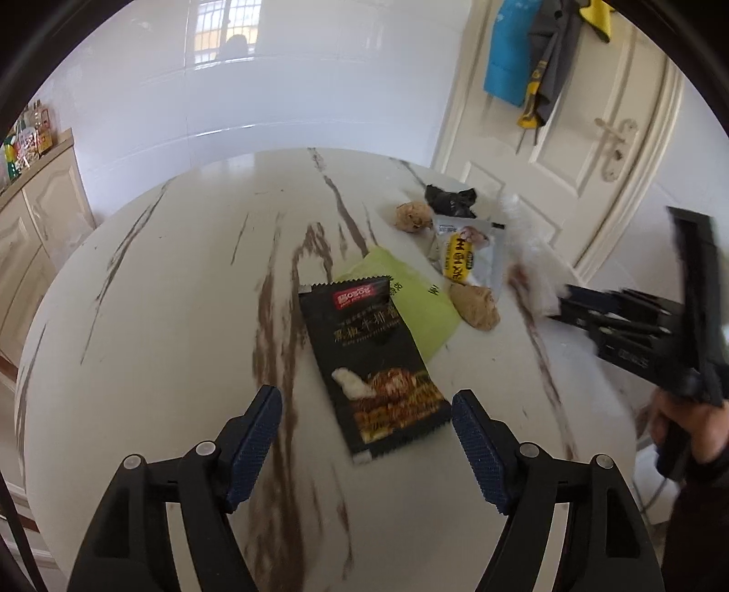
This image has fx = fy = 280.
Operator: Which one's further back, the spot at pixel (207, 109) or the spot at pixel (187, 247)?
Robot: the spot at pixel (207, 109)
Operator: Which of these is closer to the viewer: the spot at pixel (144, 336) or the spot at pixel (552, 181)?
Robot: the spot at pixel (144, 336)
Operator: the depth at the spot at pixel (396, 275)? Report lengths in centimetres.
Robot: around 19.6 centimeters
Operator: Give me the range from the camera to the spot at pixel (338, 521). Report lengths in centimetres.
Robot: around 9.9 centimeters
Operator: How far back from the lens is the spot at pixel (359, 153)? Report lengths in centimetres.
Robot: around 38.1 centimeters
